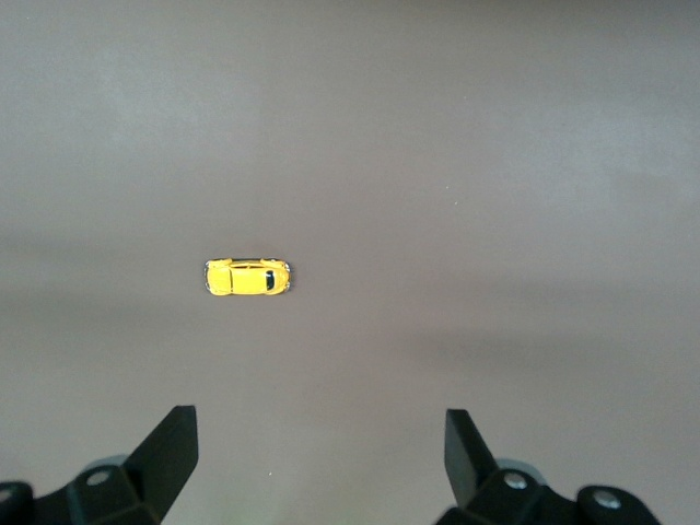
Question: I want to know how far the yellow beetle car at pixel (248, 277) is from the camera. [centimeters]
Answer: About 53.2 cm.

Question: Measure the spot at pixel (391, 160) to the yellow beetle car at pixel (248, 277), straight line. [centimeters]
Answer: About 23.1 cm.

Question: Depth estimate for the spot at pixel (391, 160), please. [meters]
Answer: Depth: 0.532 m.

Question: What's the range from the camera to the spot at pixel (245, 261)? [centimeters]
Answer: Close to 54.6 cm.

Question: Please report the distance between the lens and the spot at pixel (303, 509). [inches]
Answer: Somewhere near 25.0 in.

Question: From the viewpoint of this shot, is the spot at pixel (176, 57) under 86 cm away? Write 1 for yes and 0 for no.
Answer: 1

